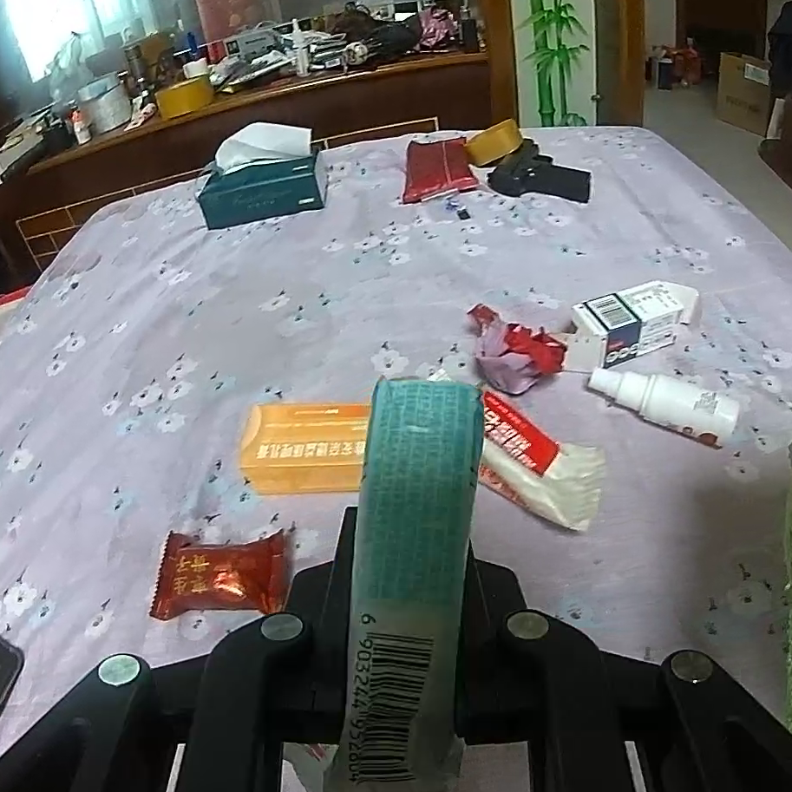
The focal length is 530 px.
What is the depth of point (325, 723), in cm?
6.9
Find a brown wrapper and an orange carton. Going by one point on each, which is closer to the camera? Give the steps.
Brown wrapper: at (198, 576), depth ≈ 24.2 cm
Orange carton: at (294, 448), depth ≈ 30.4 cm
Comparison: 24.2 < 30.4
Answer: brown wrapper
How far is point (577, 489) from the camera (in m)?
0.274
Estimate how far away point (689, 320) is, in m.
0.359
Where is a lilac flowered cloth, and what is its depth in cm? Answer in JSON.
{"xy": [87, 439], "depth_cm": 36.5}
